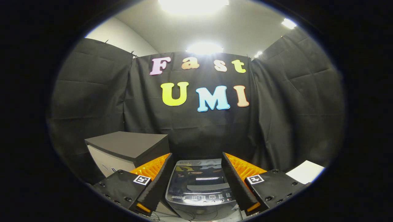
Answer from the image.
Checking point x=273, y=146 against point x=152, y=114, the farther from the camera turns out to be point x=152, y=114.
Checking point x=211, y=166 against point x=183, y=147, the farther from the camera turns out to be point x=183, y=147.
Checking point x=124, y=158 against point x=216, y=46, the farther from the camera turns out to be point x=216, y=46.
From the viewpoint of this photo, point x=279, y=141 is 73 cm away.
